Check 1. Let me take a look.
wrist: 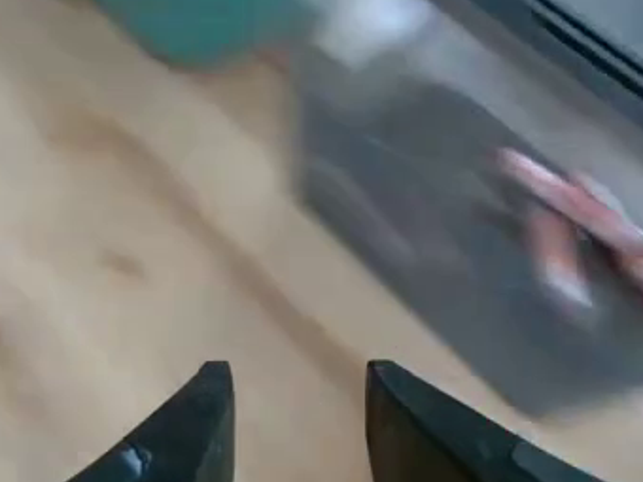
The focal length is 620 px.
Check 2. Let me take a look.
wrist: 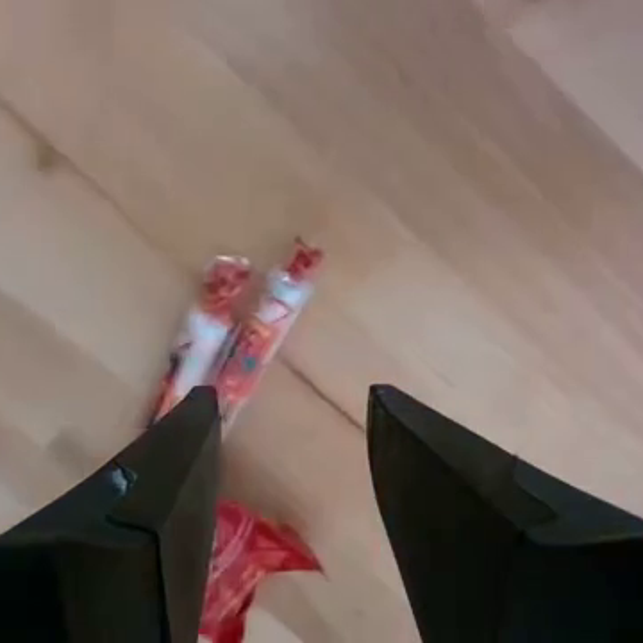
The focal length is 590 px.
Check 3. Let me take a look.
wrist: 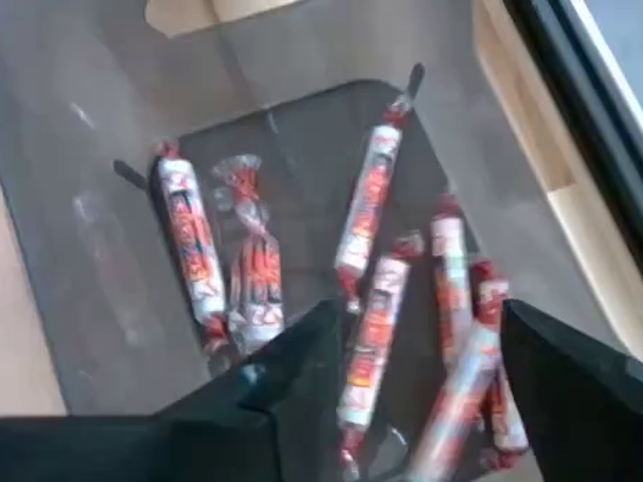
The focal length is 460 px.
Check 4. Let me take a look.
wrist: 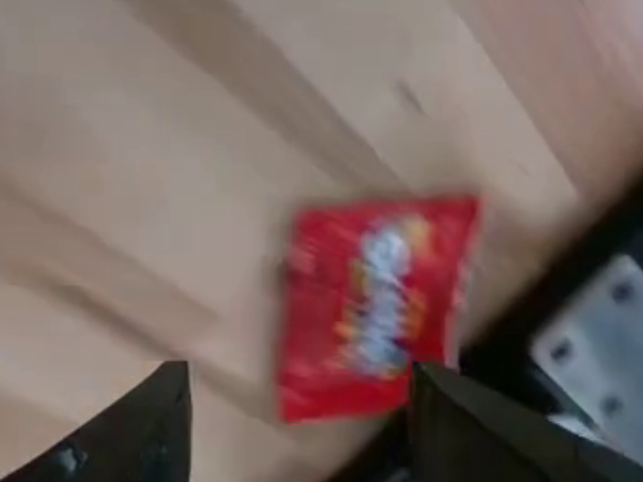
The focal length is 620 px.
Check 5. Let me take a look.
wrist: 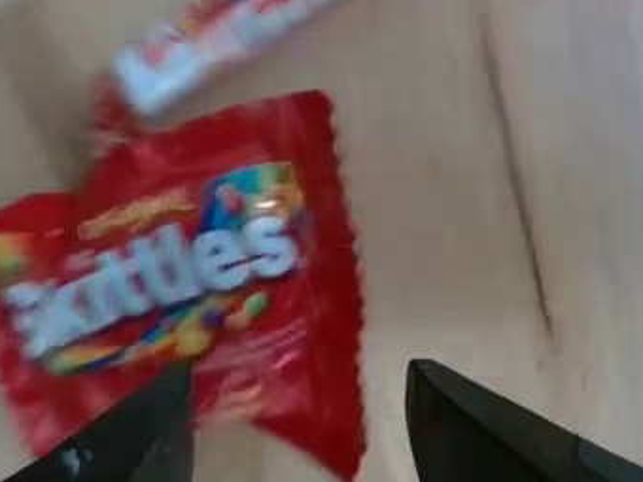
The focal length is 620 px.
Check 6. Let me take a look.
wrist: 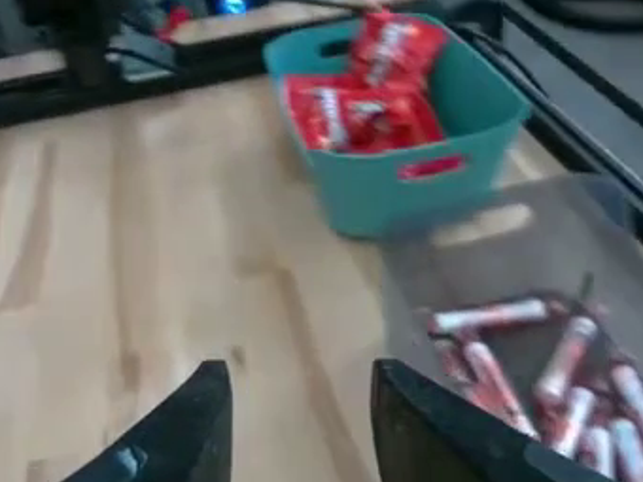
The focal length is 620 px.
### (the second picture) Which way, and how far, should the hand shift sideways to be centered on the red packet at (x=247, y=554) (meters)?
left by 0.012

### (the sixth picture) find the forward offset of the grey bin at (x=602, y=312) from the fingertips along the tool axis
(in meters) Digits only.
0.233

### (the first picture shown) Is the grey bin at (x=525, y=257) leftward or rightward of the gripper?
right

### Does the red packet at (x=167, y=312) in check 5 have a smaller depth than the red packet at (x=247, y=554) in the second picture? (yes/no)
yes

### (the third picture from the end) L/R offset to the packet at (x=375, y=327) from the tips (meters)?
right by 0.031

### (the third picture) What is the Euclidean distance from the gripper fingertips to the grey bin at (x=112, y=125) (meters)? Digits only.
0.168

